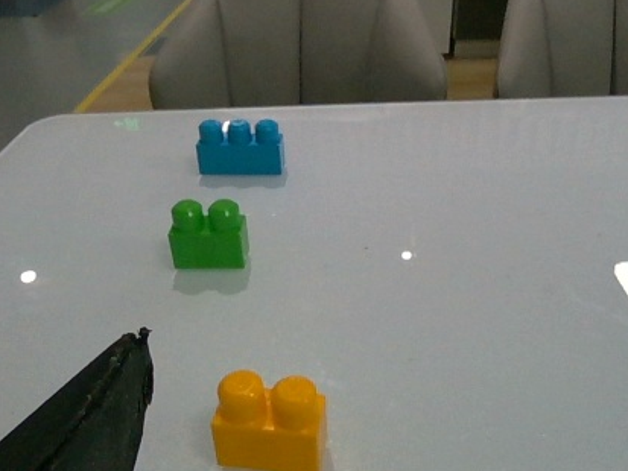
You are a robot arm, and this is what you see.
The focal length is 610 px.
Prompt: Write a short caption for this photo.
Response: Toy blocks on a shiny table

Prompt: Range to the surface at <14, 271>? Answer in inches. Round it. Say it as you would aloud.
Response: twenty-two inches

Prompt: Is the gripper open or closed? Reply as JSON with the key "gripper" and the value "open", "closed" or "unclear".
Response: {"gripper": "unclear"}

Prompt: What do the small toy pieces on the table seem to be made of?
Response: Plastic

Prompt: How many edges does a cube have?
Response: Twelve

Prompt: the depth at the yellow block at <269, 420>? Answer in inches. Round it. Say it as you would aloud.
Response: fourteen inches

